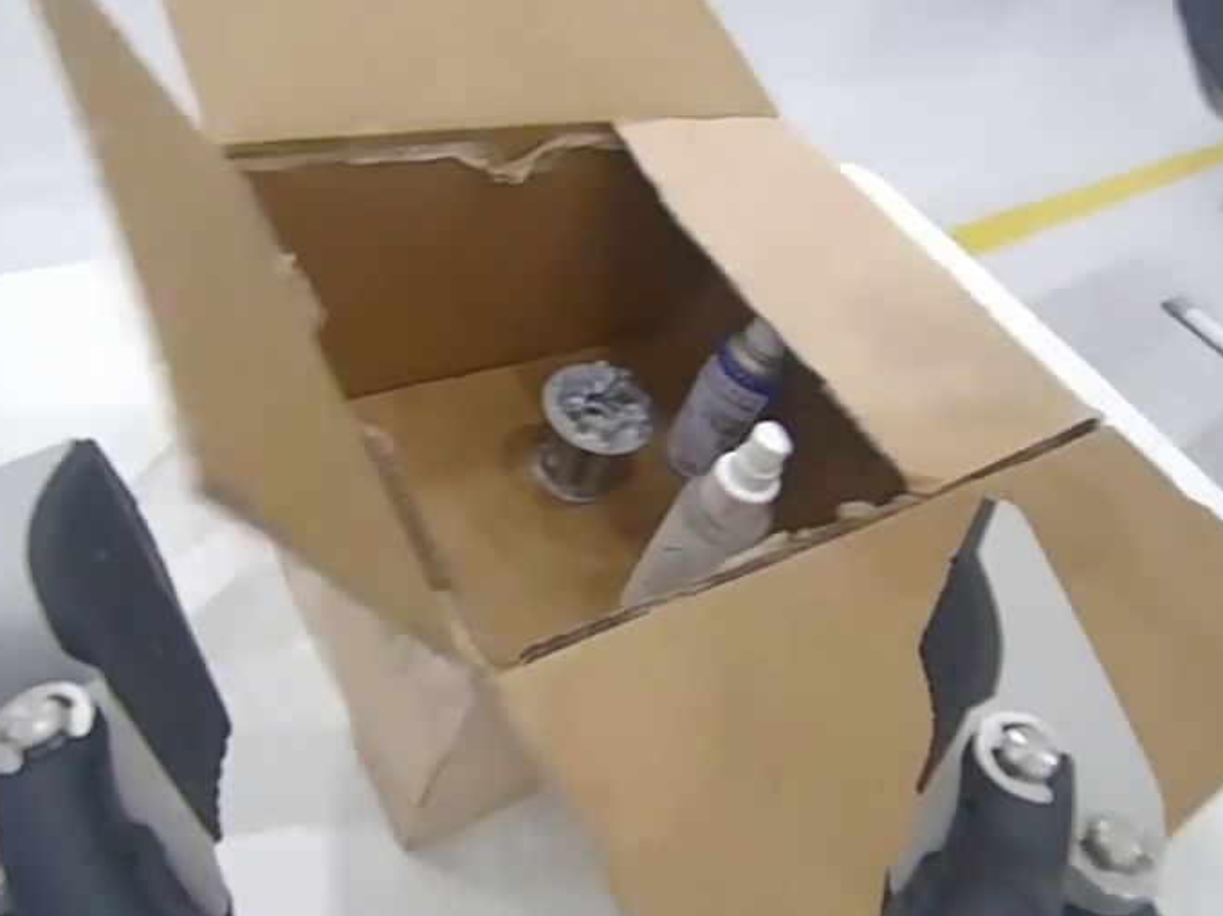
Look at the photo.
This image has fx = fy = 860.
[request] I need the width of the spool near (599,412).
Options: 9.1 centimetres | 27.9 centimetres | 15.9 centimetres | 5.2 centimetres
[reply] 5.2 centimetres
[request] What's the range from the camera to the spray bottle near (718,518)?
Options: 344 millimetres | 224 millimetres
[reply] 344 millimetres
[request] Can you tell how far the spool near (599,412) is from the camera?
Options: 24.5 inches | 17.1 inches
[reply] 17.1 inches
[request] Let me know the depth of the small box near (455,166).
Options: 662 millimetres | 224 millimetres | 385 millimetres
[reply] 385 millimetres
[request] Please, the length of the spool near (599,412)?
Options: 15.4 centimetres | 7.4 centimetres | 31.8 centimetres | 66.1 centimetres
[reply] 7.4 centimetres
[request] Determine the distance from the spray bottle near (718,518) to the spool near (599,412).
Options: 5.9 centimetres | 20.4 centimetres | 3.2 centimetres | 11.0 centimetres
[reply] 11.0 centimetres
